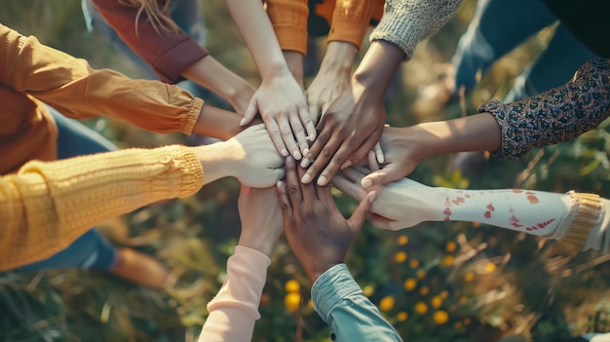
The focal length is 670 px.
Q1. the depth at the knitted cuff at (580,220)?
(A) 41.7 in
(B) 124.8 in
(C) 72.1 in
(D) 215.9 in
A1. (A)

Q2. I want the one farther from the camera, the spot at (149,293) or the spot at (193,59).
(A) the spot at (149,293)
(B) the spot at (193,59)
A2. (A)

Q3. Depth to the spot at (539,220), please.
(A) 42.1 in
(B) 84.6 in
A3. (A)

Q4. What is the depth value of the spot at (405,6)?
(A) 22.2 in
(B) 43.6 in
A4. (B)

